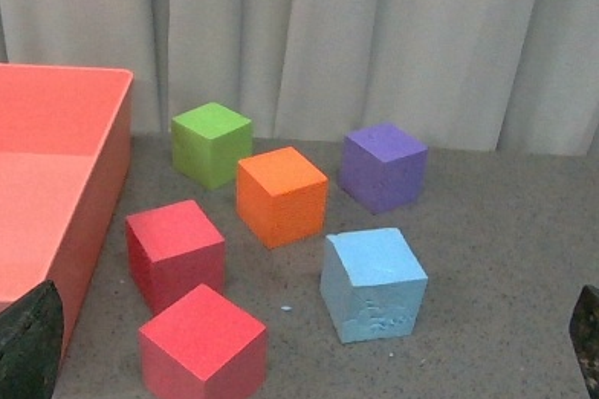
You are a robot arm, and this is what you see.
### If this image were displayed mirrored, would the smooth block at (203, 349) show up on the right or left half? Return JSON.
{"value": "right"}

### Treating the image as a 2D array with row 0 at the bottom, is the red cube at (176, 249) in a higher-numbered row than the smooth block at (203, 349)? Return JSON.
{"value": "yes"}

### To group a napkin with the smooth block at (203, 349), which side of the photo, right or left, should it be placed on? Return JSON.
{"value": "left"}

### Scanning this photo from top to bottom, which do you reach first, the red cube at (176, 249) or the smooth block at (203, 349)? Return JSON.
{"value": "the red cube"}

